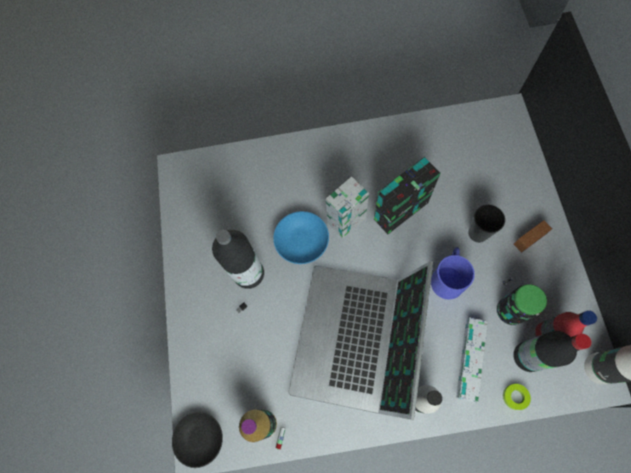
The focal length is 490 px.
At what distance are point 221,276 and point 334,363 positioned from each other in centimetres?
39.1

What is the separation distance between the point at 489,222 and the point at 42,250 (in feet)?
5.995

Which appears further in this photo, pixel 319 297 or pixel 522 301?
pixel 319 297

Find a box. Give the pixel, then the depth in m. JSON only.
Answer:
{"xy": [472, 360], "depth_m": 1.209}

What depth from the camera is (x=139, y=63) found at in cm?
241.2

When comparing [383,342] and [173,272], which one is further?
[173,272]

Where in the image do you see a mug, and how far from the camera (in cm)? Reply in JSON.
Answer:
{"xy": [452, 276], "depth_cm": 131.7}

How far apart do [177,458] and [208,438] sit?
0.277ft

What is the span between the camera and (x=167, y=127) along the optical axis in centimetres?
227.8

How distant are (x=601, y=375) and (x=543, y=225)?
394mm

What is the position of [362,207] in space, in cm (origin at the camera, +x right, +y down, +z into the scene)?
(12.4, -7.6, 128.4)

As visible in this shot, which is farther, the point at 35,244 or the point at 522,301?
the point at 35,244

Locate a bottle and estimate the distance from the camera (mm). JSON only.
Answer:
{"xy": [238, 258], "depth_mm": 1114}

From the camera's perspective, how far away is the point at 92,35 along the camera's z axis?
2.488 metres

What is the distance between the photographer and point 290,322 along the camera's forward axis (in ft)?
4.275

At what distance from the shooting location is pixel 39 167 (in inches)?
88.35

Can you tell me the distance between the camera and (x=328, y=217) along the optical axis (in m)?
1.336

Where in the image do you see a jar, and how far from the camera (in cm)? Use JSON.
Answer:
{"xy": [521, 304], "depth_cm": 113.7}

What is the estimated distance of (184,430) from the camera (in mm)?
1216

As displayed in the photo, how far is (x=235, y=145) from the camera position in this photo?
1.493 meters

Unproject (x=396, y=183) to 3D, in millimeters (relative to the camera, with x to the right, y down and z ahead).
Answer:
(201, -130, 1213)
